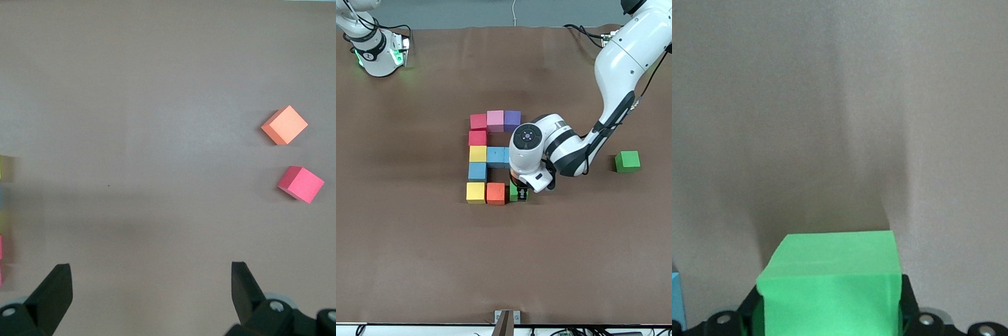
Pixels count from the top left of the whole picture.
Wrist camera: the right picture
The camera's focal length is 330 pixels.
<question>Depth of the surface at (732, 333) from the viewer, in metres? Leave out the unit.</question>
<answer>0.104</answer>
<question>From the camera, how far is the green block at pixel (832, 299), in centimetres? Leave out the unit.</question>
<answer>12.9</answer>
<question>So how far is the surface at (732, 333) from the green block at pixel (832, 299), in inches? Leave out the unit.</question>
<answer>1.6</answer>
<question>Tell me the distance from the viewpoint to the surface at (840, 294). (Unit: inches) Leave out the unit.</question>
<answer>5.1</answer>
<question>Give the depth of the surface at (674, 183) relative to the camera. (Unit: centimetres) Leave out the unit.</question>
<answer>17.9</answer>
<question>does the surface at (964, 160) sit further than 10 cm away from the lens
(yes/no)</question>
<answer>yes</answer>
